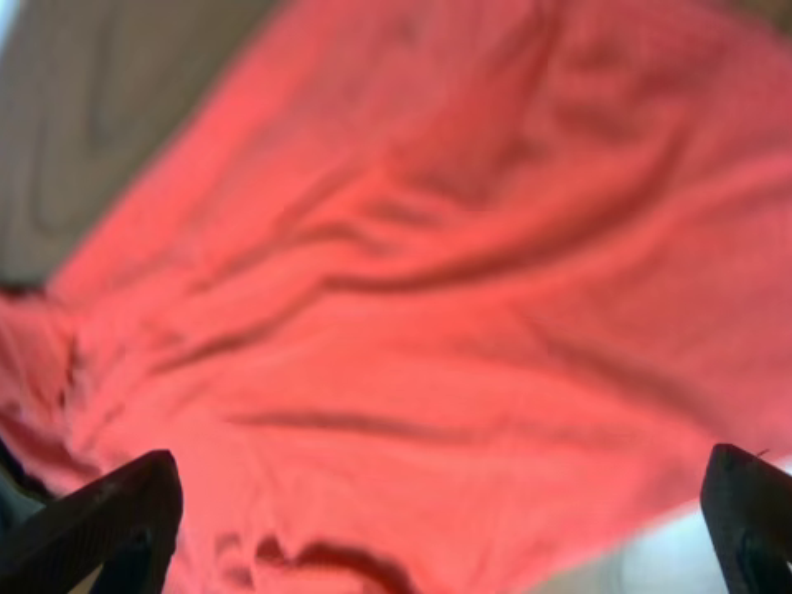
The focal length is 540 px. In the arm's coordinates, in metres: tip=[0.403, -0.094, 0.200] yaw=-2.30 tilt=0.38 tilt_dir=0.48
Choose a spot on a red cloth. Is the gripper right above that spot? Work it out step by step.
Red cloth: at (532, 245)
Going straight down, the gripper lands at: (578, 252)
Offset right in the image ≈ -0.025 m
Offset up in the image ≈ 0.002 m
Image right, in the arm's axes = (cos(yaw), sin(yaw)) = (cos(-2.30), sin(-2.30)) = (-0.666, -0.746)
Image up, in the arm's axes = (-sin(yaw), cos(yaw)) = (0.746, -0.666)
Move = offset right · image right + offset up · image up = -0.025 · (-0.666, -0.746) + 0.002 · (0.746, -0.666) = (0.018, 0.017) m
Target = tip + move = (0.403, -0.094) + (0.018, 0.017) = (0.421, -0.077) m
Length of the move = √(0.018² + 0.017²) = 0.025 m
Lined up (within 0.02 m)? 0.025 ≥ 0.02, so no
